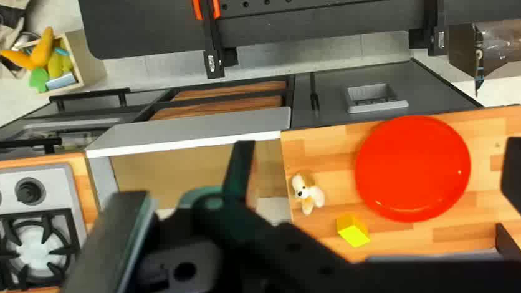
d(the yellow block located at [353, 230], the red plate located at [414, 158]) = 15 cm
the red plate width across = 18 cm
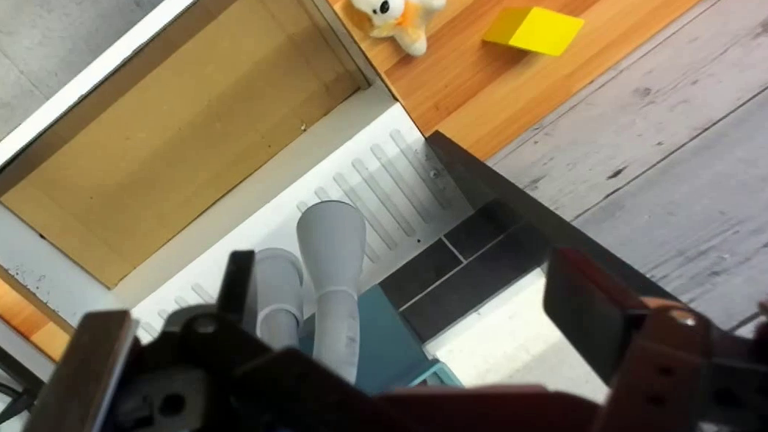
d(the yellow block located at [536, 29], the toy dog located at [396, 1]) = 9 cm
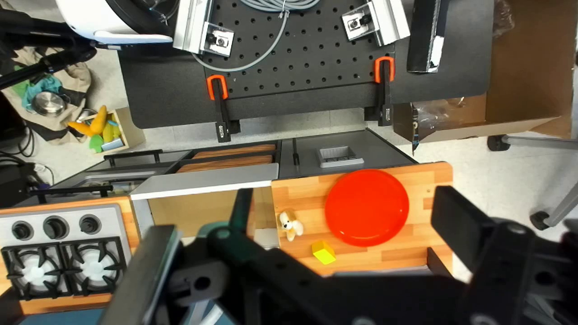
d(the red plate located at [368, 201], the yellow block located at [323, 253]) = 15 cm
